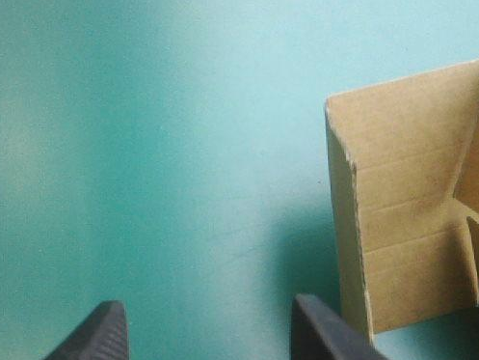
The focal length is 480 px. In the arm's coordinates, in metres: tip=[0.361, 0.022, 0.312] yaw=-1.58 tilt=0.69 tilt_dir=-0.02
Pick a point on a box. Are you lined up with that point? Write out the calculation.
Box: pixel (423, 144)
Spot straight below the gripper: (207, 357)
Gap right in the image: about 0.132 m
Gap up in the image: about 0.116 m
Image right, in the arm's axes = (cos(yaw), sin(yaw)) = (cos(-1.58), sin(-1.58)) = (-0.009, -1.000)
Image up, in the arm's axes = (-sin(yaw), cos(yaw)) = (1.000, -0.009)
Move = gap right * image right + gap up * image up = 0.132 * (-0.009, -1.000) + 0.116 * (1.000, -0.009) = (0.115, -0.133) m
Target = tip + move = (0.361, 0.022) + (0.115, -0.133) = (0.476, -0.111) m
Distance to move = sqrt(0.115^2 + (-0.133)^2) = 0.176 m
Lined up (within 0.02 m)? 0.176 >= 0.02, so no
